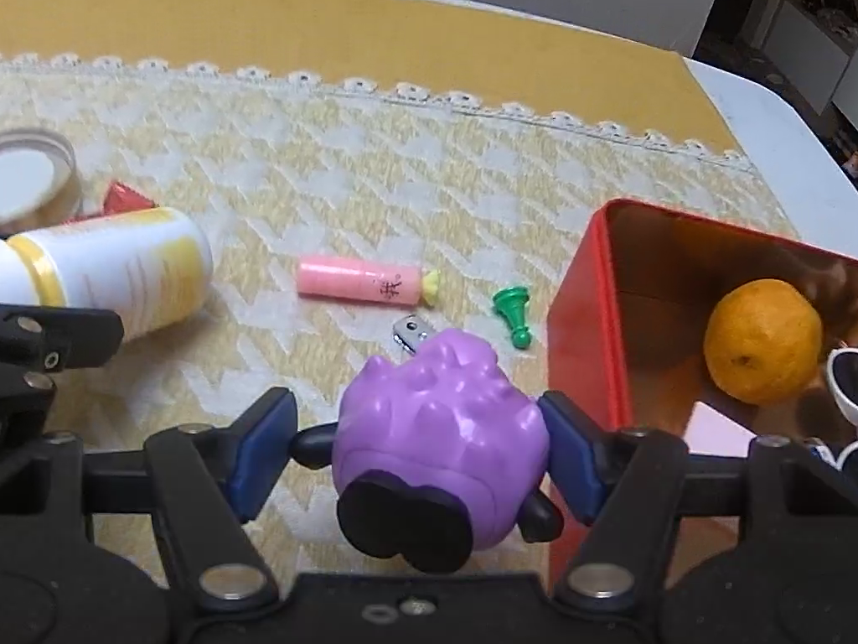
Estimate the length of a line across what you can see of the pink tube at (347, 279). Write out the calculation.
Physical size ≈ 6.0 cm
Endpoints: (295, 274), (437, 290)
Apparent size = √((437 − 295)² + (290 − 274)²) = 143 px
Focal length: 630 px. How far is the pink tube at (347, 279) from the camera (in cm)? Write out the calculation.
Distance from the camera = focal length × physical size / apparent size = 630 × 6.0 / 143 = 26.4 cm
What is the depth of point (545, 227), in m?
0.325
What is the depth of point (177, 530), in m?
0.062
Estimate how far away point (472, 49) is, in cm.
45.8
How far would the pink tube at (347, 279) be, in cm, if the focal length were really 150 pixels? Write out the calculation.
Distance from the camera = focal length × physical size / apparent size = 150 × 6.0 / 143 = 6.3 cm
